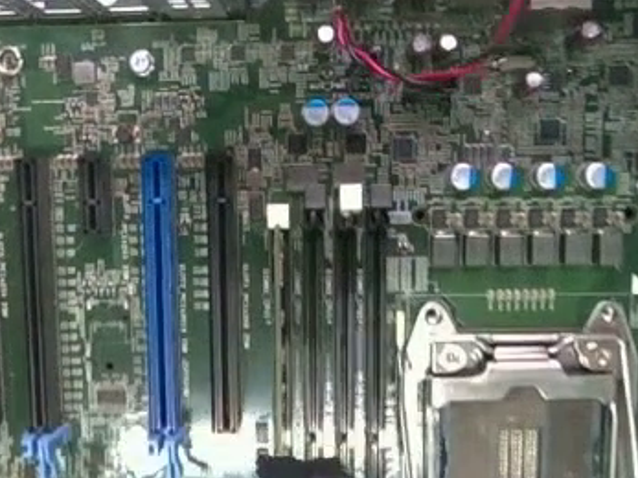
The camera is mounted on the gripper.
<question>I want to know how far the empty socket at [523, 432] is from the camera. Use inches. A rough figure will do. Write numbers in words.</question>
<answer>nine inches</answer>
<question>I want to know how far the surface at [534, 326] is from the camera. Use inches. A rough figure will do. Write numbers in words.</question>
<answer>nine inches</answer>
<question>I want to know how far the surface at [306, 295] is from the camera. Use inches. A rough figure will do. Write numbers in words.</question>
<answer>nine inches</answer>
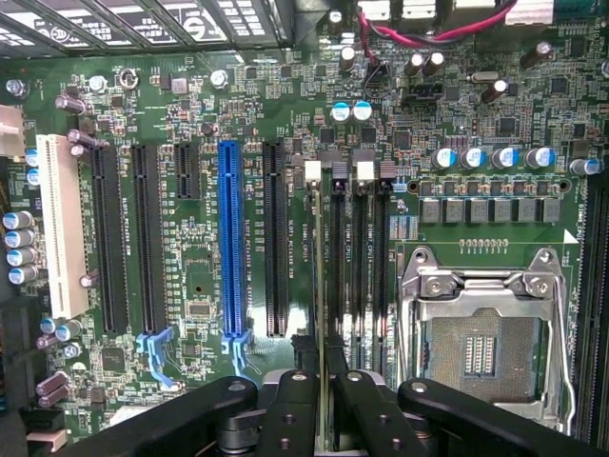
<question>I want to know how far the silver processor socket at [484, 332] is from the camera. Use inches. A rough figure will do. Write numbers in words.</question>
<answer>seven inches</answer>
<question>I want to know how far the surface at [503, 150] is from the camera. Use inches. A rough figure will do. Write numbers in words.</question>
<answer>six inches</answer>
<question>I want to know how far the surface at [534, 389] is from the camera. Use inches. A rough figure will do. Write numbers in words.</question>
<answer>seven inches</answer>
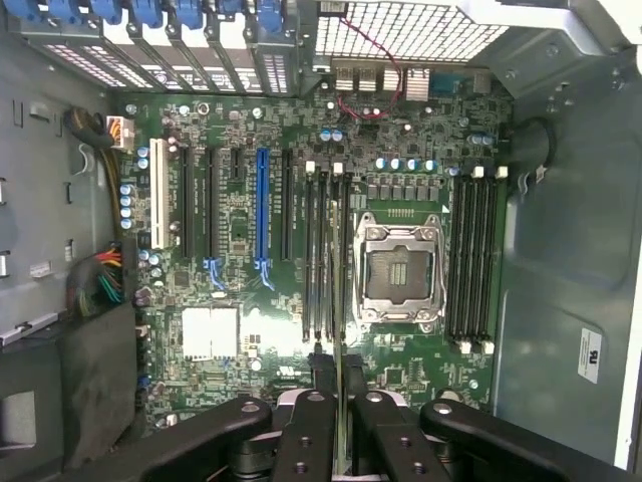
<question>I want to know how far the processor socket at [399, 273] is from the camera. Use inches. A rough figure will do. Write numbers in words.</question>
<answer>thirteen inches</answer>
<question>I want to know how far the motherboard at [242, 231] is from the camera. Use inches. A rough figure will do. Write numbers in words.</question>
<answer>thirteen inches</answer>
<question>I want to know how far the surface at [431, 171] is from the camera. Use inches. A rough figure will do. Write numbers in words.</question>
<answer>thirteen inches</answer>
